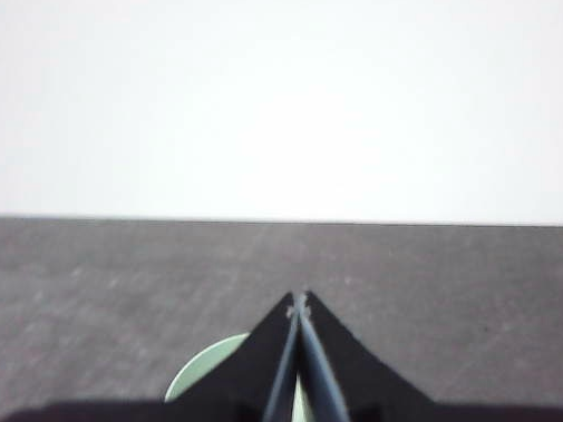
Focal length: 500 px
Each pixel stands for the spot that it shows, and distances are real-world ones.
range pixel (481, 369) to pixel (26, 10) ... 33.2 inches
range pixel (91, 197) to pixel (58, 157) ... 3.6 inches
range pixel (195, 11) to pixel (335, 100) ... 9.9 inches
